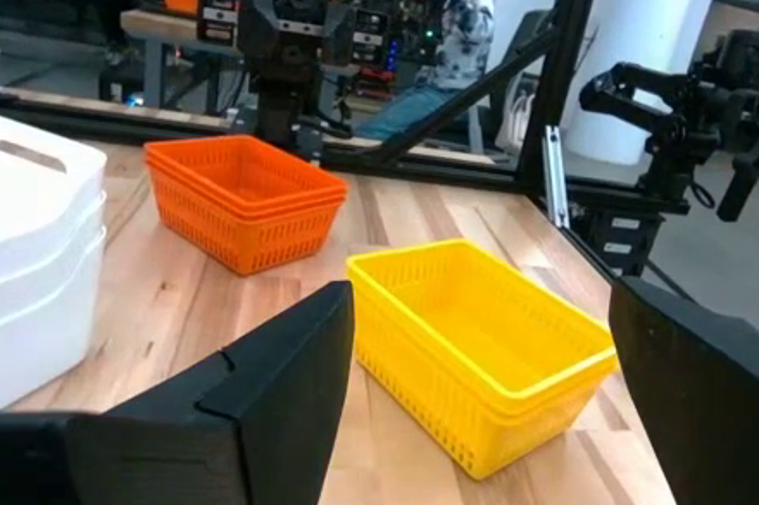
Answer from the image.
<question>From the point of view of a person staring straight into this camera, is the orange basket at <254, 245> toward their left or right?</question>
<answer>right</answer>
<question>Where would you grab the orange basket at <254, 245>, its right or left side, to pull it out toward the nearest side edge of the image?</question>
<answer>left</answer>
